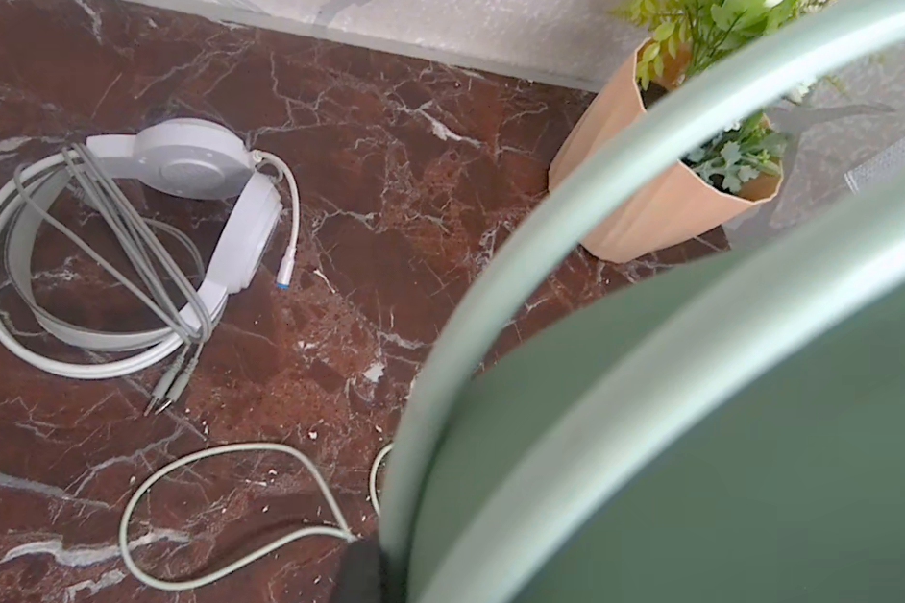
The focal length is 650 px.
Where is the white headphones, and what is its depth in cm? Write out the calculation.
Position in the image: (187, 155)
Edges: (47, 156), (214, 324)
Apparent size = √((214 - 47)² + (324 - 156)²) = 237 px
Physical size ≈ 17.8 cm
Depth = focal length · physical size / apparent size = 650 · 17.8 / 237 = 48.8 cm
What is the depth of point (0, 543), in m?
0.42
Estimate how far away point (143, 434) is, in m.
0.48
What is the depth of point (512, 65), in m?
0.88
